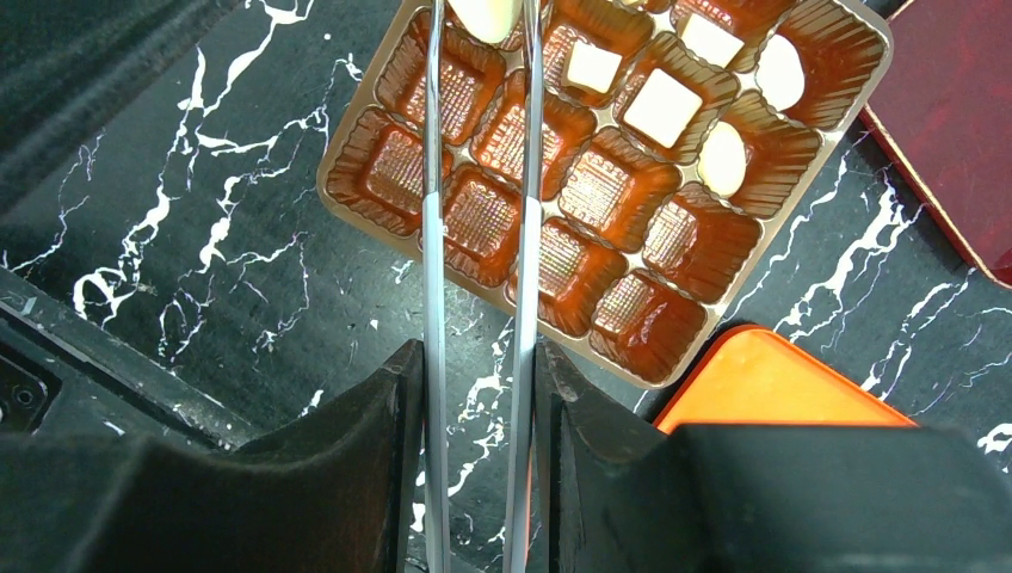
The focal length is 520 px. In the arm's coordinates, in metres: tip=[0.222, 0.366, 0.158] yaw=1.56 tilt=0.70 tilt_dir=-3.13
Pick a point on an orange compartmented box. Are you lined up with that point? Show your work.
Orange compartmented box: pixel (652, 315)
Spot straight below the gripper: (490, 303)
Gap right in the picture ≈ 0.081 m
Gap up in the picture ≈ -0.015 m
Picture right, in the arm's axes = (cos(yaw), sin(yaw)) = (cos(1.56), sin(1.56)) = (0.011, 1.000)
Picture up, in the arm's axes = (-sin(yaw), cos(yaw)) = (-1.000, 0.011)
Move = gap right · picture right + gap up · picture up = 0.081 · (0.011, 1.000) + (-0.015) · (-1.000, 0.011) = (0.016, 0.081) m
New position = tip + move = (0.222, 0.366) + (0.016, 0.081) = (0.238, 0.447) m
Distance to move = √(0.016² + 0.081²) = 0.083 m
Lined up (within 0.02 m)? 0.083 ≥ 0.02, so no
